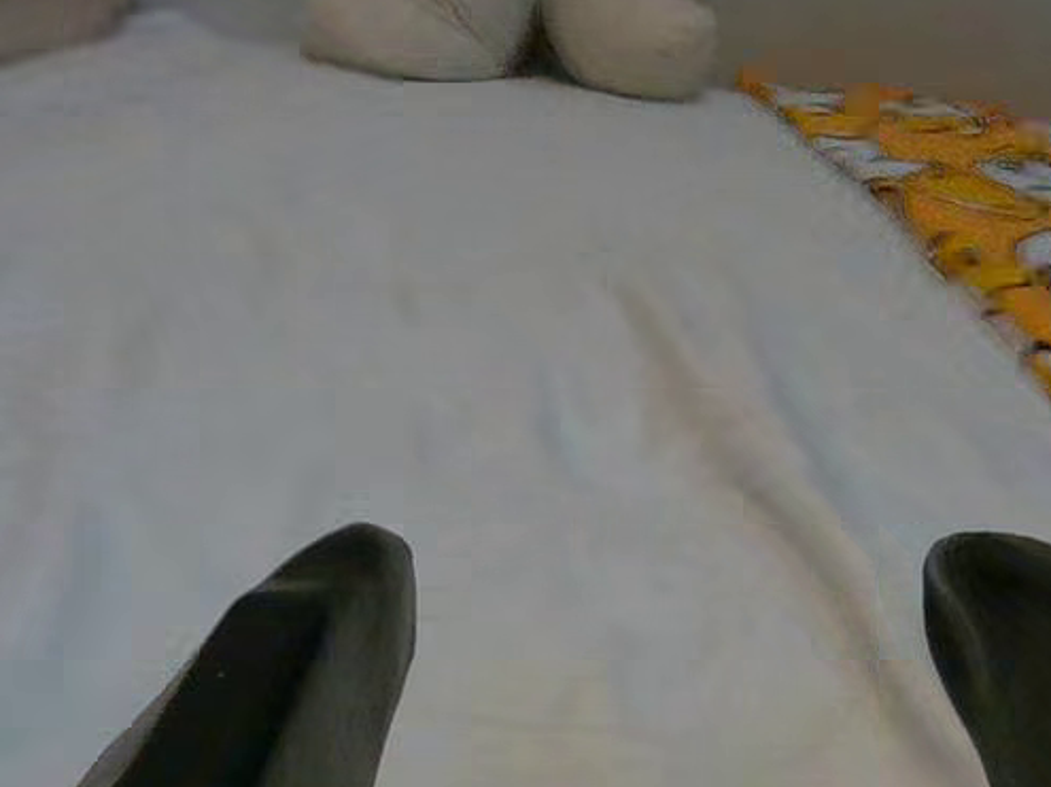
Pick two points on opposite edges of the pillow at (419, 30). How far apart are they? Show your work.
Actual size ~ 24.1 cm
Opposite edges: (306, 30), (527, 30)
Apparent size = 527 - 306 = 221 px
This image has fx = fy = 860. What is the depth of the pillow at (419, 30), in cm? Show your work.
Distance = focal length * actual size / apparent size = 860 * 24.1 / 221 = 93.8 cm
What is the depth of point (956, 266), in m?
0.606
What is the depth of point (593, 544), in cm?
31.0
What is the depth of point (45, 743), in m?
0.216
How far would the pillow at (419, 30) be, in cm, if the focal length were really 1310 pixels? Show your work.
Distance = focal length * actual size / apparent size = 1310 * 24.1 / 221 = 142.9 cm
